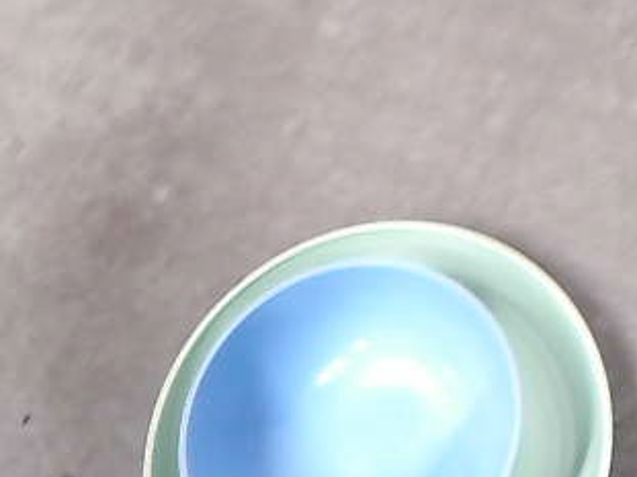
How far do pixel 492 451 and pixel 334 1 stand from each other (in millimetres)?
295

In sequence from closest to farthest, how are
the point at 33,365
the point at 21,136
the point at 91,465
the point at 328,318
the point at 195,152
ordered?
the point at 328,318 < the point at 91,465 < the point at 33,365 < the point at 195,152 < the point at 21,136

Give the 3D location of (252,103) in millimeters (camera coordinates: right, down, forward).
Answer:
(-36, -75, 527)

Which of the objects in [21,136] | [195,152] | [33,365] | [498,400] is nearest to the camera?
[498,400]

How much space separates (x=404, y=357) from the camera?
415 millimetres

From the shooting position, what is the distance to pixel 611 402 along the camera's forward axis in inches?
14.87

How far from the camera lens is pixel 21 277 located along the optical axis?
517 mm

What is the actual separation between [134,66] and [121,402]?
0.708 ft

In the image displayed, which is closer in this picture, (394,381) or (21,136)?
(394,381)

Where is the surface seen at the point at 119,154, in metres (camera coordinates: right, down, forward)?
(-0.110, -0.047, 0.539)

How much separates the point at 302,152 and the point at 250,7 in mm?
120

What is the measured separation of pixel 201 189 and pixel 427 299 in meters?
0.171

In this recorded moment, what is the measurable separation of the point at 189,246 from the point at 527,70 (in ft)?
0.649

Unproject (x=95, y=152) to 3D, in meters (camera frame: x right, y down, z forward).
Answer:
(-0.125, -0.048, 0.547)

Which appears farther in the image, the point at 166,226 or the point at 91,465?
the point at 166,226

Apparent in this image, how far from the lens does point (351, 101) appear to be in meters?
0.505

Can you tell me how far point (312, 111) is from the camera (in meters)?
0.510

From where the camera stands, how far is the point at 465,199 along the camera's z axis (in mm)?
450

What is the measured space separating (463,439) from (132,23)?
34.9 cm

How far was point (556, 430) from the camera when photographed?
1.233 ft

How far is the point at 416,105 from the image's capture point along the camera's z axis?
0.488m

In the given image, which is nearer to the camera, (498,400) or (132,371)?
(498,400)

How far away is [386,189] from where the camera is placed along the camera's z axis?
468 millimetres
